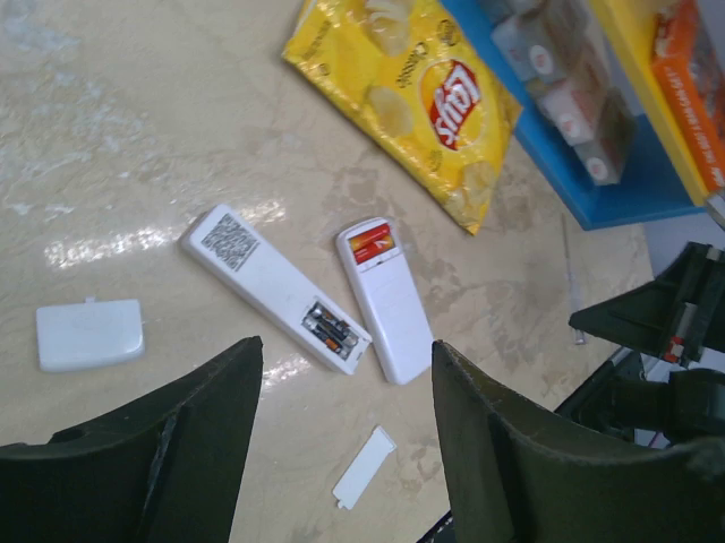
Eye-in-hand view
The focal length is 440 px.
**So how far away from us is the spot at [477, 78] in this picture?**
Close to 430 millimetres.

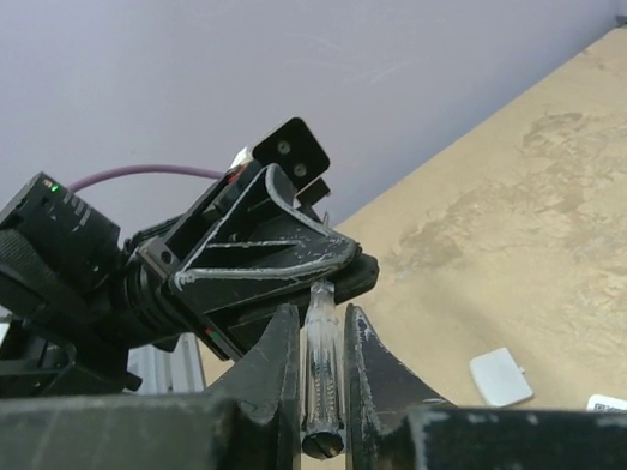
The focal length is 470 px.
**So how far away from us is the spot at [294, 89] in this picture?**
Close to 579 millimetres.

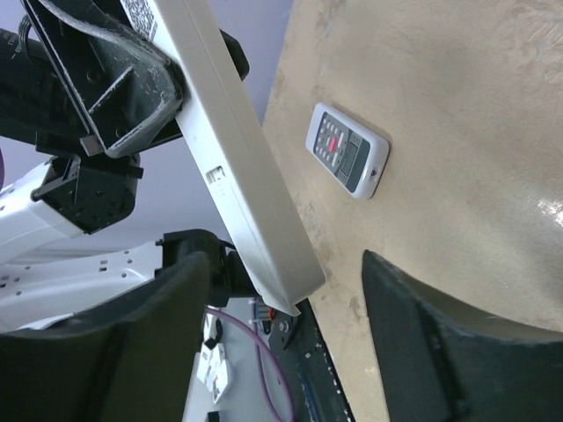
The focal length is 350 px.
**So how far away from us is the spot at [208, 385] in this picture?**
Close to 763 millimetres.

